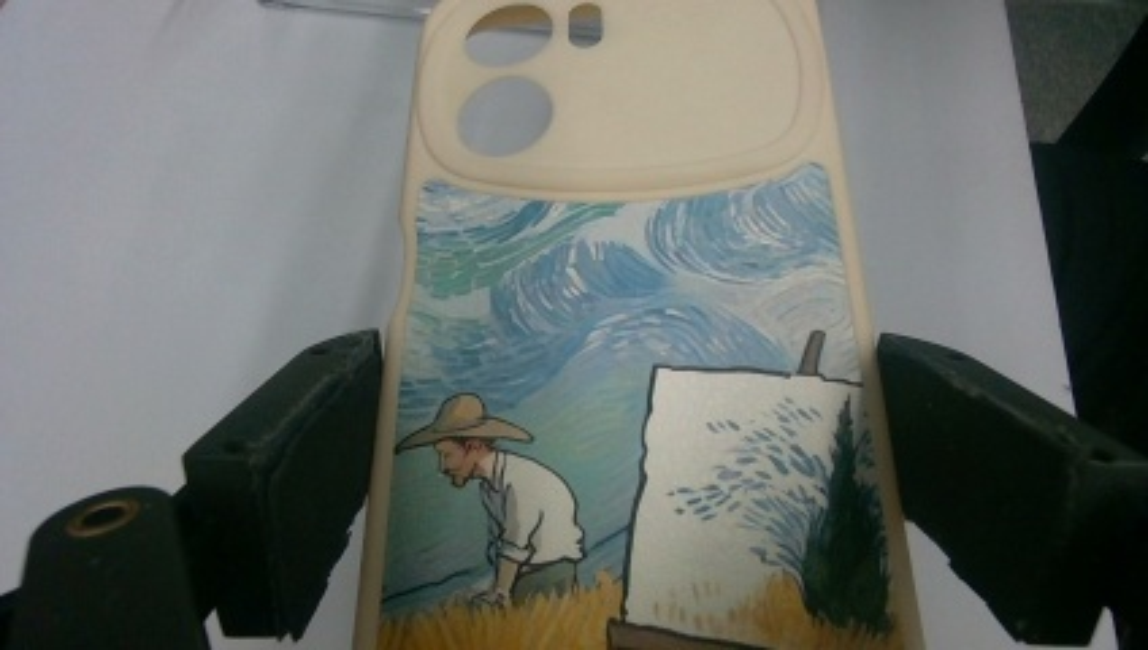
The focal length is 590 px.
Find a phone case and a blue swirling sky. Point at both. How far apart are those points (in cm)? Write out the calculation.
Phone case: pixel (634, 491), depth ≈ 7.6 cm
Blue swirling sky: pixel (575, 293), depth ≈ 8.5 cm
Difference in the image plane ≈ 2.7 cm
Depth difference = 8.5 - 7.6 = 0.9 cm
Total distance = √(difference in the image plane² + depth difference²) = √(2.7² + 0.9²) = 2.8 cm
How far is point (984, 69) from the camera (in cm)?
28.0
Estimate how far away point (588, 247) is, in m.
0.087
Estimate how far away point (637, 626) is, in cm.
7.1
